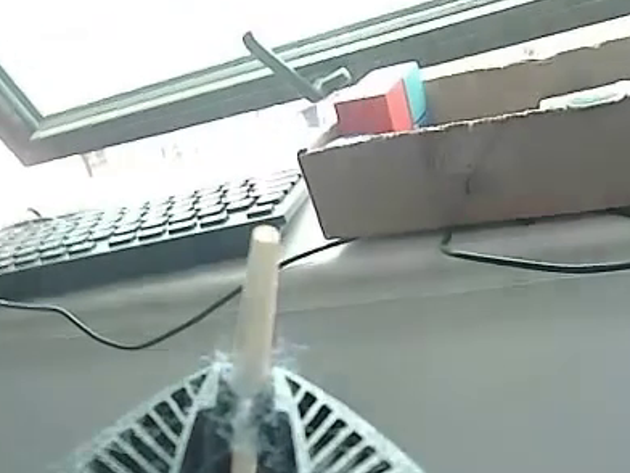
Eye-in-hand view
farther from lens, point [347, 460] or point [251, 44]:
point [251, 44]
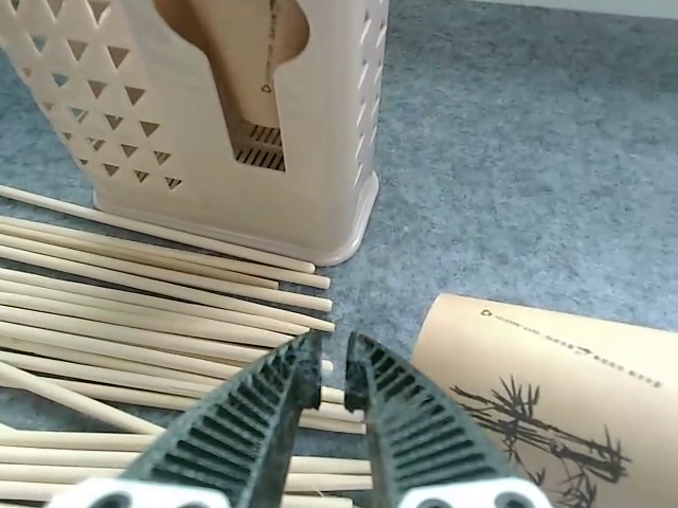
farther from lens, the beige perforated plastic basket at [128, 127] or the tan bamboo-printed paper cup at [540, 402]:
beige perforated plastic basket
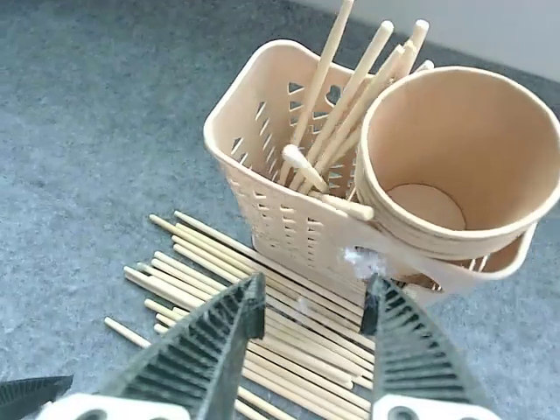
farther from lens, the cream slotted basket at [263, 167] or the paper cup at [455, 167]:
cream slotted basket
